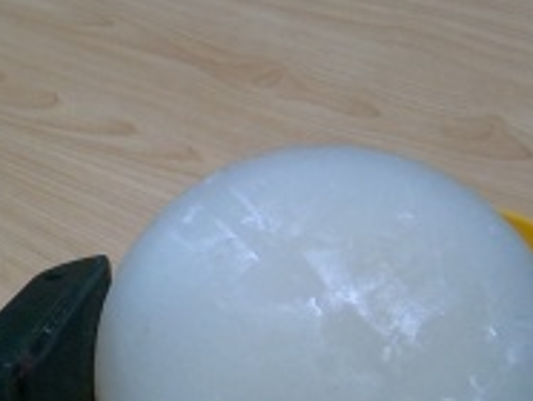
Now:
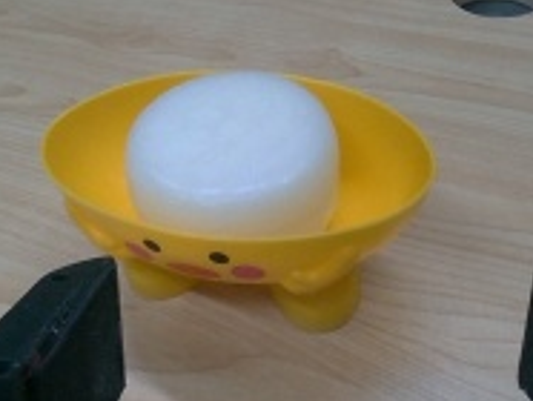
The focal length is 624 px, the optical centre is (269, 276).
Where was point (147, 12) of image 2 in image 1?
[273, 41]
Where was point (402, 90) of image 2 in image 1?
out of view
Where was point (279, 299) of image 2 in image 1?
out of view
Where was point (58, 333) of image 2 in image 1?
on the gripper
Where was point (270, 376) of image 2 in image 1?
out of view
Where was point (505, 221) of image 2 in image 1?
out of view
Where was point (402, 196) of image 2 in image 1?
out of view
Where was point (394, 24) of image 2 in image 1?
out of view
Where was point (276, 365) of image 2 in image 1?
out of view
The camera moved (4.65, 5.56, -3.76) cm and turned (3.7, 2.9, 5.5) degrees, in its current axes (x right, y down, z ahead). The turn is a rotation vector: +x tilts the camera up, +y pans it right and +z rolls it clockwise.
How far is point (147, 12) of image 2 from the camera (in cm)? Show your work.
Match in image 1: (273, 41)
Lens distortion: small
Corrected for the turn = (273, 41) rotated by (-3.7, -2.9, -5.5) degrees = (221, 88)
Parallax in y = 88 - 12 = 76 px
Pixels from centre = 88 - 276 = -188 px
Depth = (focal length × move down - pixels from centre × move ahead) / parallax = (624 × 5.56 - (-188) × (-3.76)) / 76 = (3469.44 - 706.88) / 76 = 2762.56 / 76 = 36.3 cm
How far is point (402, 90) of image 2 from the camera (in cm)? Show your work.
Match in image 1: out of view, so can't triangulate
Depth by eye ≈ 29.0 cm
